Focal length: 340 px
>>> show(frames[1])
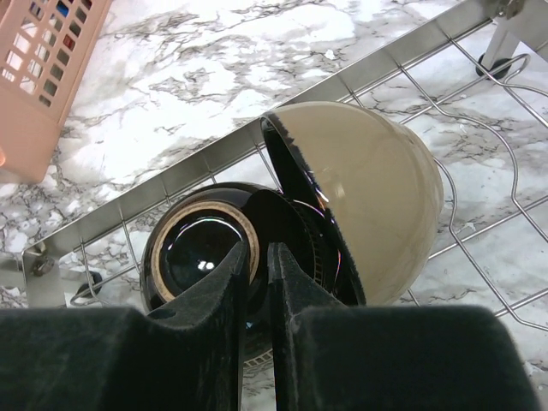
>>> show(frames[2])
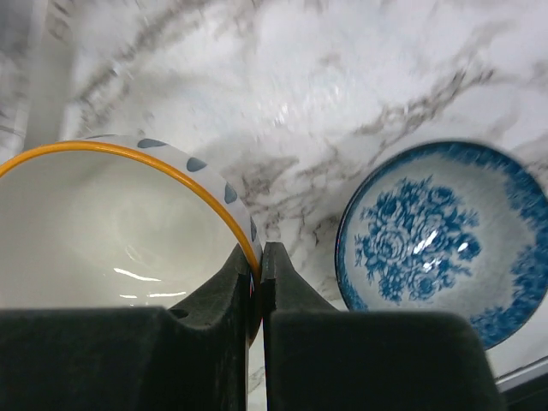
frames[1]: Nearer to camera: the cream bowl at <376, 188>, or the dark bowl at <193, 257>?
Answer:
the cream bowl
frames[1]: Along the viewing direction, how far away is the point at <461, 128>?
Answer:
25.6 cm
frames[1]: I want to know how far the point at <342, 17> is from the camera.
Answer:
32.3 cm
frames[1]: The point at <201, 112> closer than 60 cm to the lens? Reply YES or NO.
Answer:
YES
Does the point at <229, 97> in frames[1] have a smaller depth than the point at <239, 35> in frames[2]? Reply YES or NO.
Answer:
NO
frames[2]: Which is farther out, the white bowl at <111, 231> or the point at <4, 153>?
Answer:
the point at <4, 153>
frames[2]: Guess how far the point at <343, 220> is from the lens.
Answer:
17.4 cm
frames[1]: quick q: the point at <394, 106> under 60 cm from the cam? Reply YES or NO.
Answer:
YES
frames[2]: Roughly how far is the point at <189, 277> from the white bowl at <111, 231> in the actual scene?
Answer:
4.2 cm
